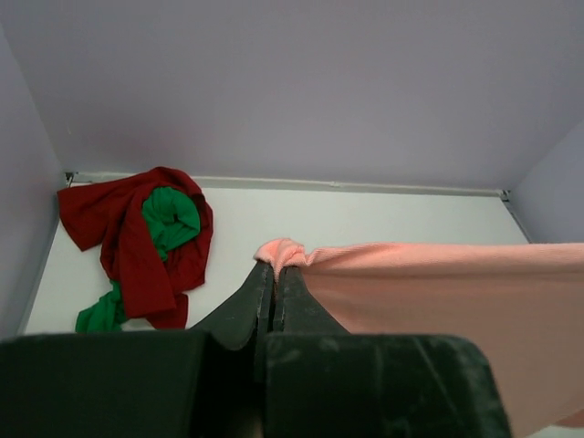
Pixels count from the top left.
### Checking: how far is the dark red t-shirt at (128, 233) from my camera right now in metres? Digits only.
0.619

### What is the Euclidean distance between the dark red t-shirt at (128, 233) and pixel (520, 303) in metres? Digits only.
0.597

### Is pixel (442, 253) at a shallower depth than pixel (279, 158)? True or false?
true

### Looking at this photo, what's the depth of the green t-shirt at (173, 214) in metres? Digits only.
0.662

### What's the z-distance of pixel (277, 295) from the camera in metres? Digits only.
0.102

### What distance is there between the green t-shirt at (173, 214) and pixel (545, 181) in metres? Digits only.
0.951

